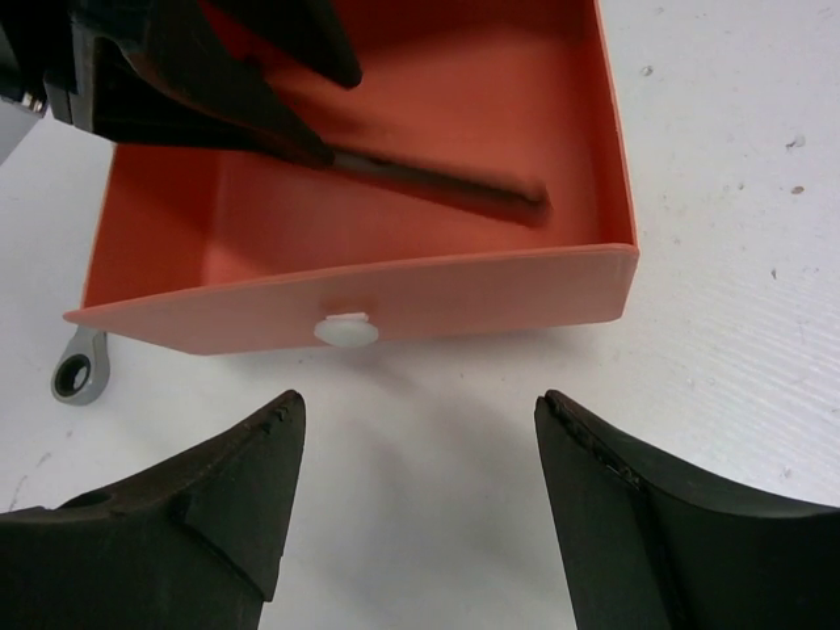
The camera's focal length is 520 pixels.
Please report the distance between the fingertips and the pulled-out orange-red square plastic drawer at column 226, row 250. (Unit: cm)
14.0
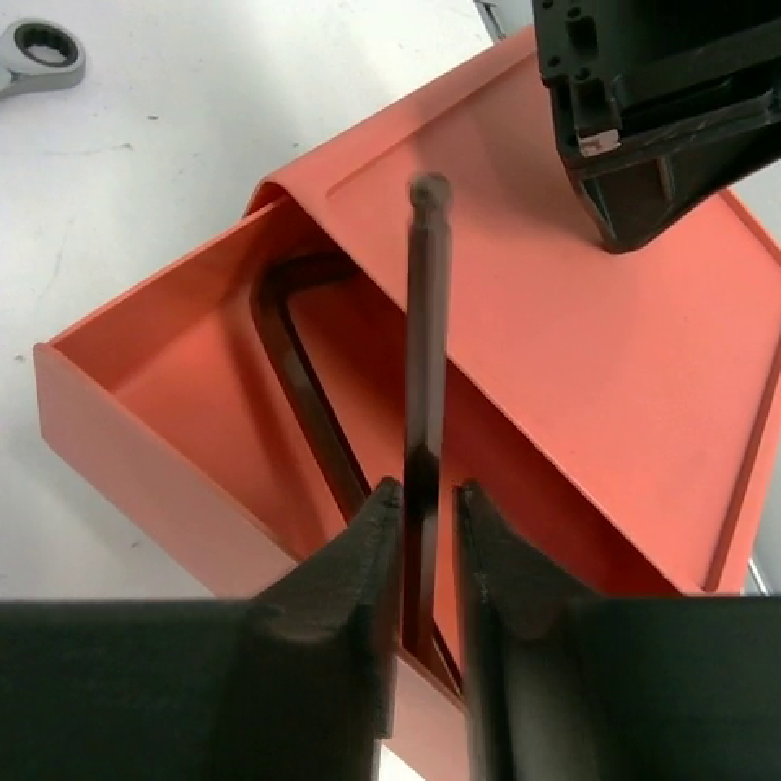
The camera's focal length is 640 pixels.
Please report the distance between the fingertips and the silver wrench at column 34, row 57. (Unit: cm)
29.8
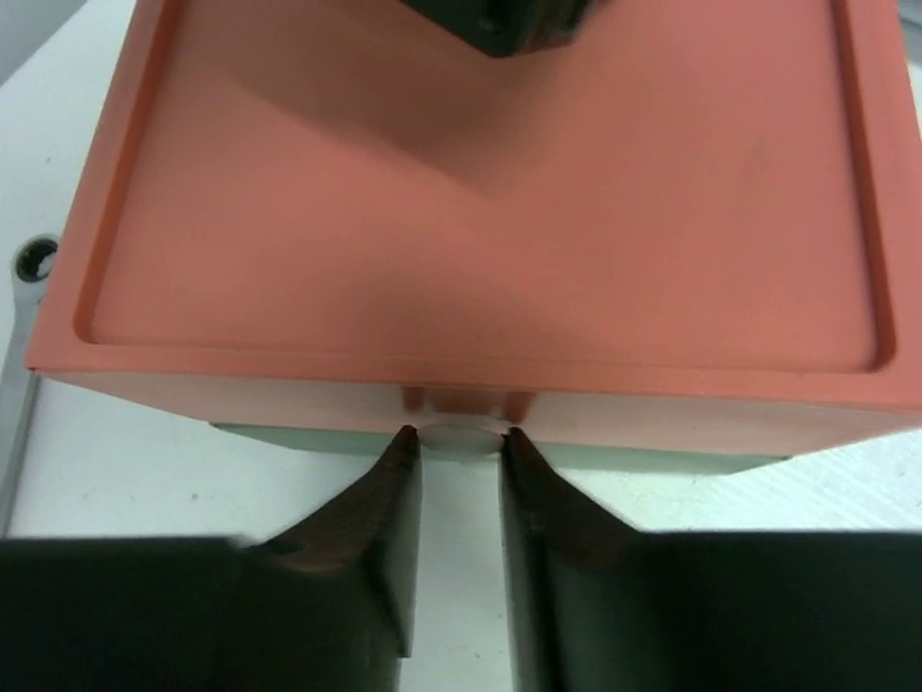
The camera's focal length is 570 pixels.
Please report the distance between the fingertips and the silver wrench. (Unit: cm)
28.6
